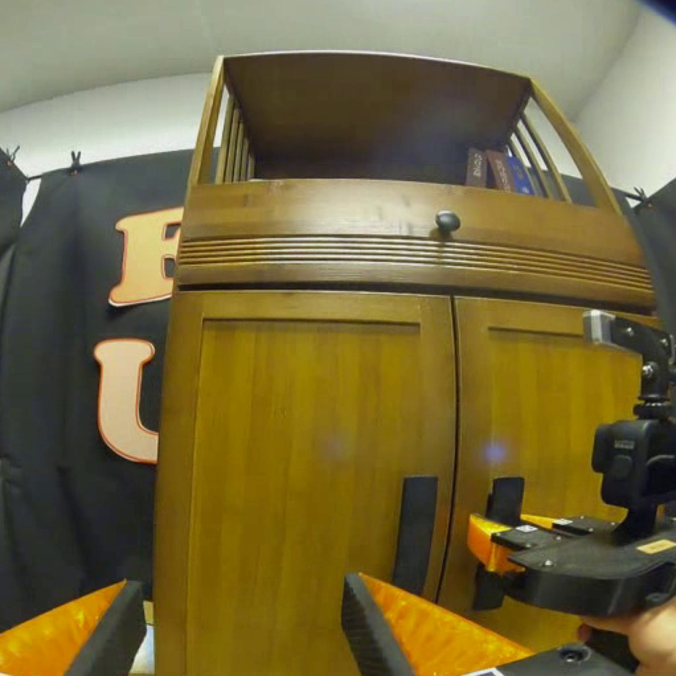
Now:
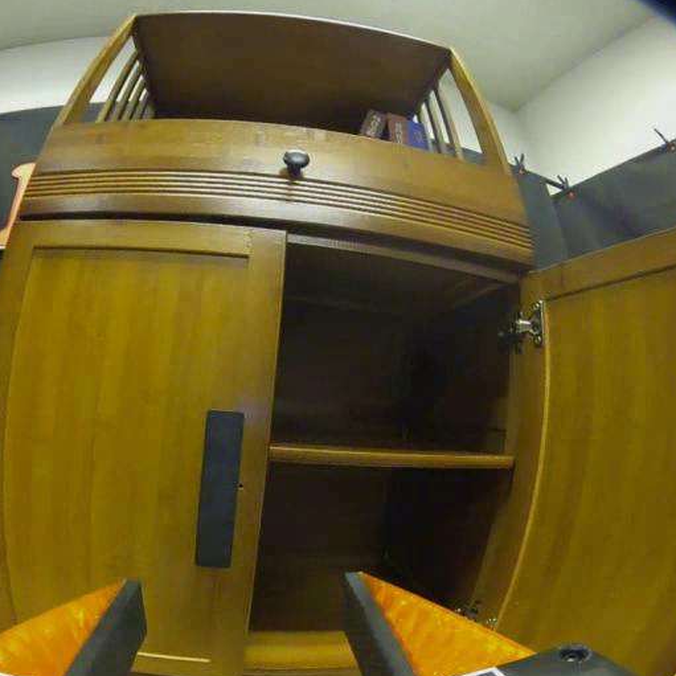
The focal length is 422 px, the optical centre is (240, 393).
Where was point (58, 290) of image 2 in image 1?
[236, 363]
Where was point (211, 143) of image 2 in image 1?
[358, 204]
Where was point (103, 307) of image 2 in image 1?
[288, 380]
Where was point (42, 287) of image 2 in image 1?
[219, 361]
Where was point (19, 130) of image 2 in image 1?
[111, 180]
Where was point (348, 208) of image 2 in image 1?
[502, 268]
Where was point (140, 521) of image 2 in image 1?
[329, 583]
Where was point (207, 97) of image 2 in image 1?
[305, 143]
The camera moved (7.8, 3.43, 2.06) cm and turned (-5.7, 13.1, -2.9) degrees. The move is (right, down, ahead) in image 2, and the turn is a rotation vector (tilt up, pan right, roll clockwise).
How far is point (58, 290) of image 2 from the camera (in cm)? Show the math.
Same point in image 1: (236, 363)
Lens distortion: too large to triangulate
Estimated depth: about 34.6 cm
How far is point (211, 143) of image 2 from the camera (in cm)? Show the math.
Same point in image 1: (358, 204)
Lens distortion: too large to triangulate
Estimated depth: about 36.2 cm
